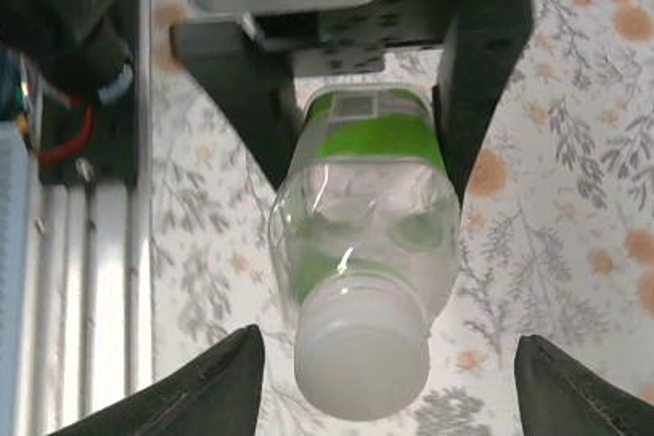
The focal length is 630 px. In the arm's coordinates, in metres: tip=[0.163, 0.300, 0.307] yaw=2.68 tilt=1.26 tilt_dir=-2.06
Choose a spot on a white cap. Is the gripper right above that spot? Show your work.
White cap: at (359, 357)
Where the gripper would land: (389, 347)
Gap right in the image: about -0.007 m
Gap up in the image: about -0.004 m
Image right, in the arm's axes = (cos(yaw), sin(yaw)) = (cos(2.68), sin(2.68)) = (-0.895, 0.445)
Image up, in the arm's axes = (-sin(yaw), cos(yaw)) = (-0.445, -0.895)
Move = gap right * image right + gap up * image up = -0.007 * (-0.895, 0.445) + (-0.004) * (-0.445, -0.895) = (0.008, 0.000) m
Goal = tip + move = (0.163, 0.300) + (0.008, 0.000) = (0.171, 0.300) m
Length of the move = sqrt(0.008^2 + 0.000^2) = 0.008 m
Lined up (within 0.02 m)? 0.008 < 0.02, so yes
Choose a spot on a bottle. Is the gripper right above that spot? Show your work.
Bottle: at (362, 205)
Where the gripper would land: (389, 347)
Gap right in the image: about -0.007 m
Gap up in the image: about 0.046 m
Image right, in the arm's axes = (cos(yaw), sin(yaw)) = (cos(2.68), sin(2.68)) = (-0.895, 0.445)
Image up, in the arm's axes = (-sin(yaw), cos(yaw)) = (-0.445, -0.895)
Move = gap right * image right + gap up * image up = -0.007 * (-0.895, 0.445) + 0.046 * (-0.445, -0.895) = (-0.014, -0.044) m
Goal = tip + move = (0.163, 0.300) + (-0.014, -0.044) = (0.149, 0.256) m
Length of the move = sqrt((-0.014)^2 + (-0.044)^2) = 0.046 m
Lined up (within 0.02 m)? 0.046 >= 0.02, so no
